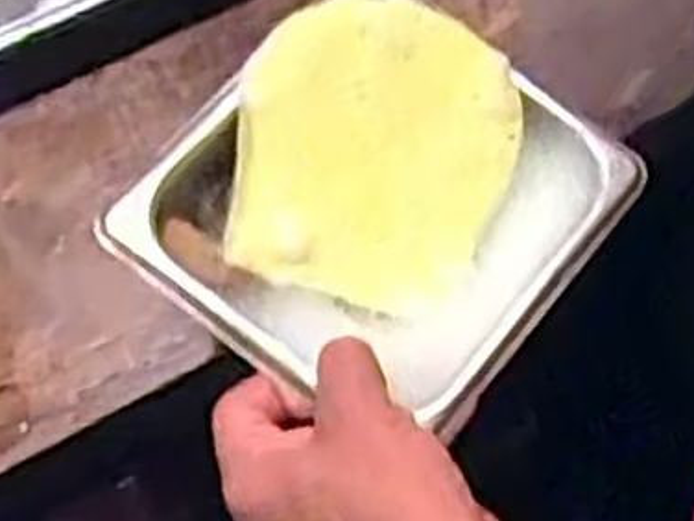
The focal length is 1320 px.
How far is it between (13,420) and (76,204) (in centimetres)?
11.2

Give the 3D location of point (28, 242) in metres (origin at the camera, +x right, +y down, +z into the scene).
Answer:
(-0.154, -0.008, 0.668)

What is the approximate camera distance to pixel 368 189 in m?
0.540

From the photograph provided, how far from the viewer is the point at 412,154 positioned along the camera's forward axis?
54.4cm

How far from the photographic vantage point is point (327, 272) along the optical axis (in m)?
0.534

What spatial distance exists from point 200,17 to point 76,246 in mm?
132

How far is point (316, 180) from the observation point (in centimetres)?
53.3

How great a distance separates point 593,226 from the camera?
544 mm

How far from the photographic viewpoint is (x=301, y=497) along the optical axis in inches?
18.03

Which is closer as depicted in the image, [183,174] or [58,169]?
[183,174]

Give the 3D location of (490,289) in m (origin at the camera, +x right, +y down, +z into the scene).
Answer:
(0.059, 0.012, 0.543)

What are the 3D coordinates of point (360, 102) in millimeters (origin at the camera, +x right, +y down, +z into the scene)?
(6, -63, 537)

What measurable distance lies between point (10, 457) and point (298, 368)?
0.185 m

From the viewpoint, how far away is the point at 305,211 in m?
0.532

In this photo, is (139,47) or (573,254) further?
(139,47)

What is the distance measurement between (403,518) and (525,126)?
18.6 cm

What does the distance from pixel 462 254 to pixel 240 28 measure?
0.687 feet

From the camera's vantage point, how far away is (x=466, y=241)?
0.547m

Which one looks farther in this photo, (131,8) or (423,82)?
(131,8)

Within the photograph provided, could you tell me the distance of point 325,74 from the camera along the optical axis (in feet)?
1.749

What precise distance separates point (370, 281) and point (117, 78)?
218 millimetres
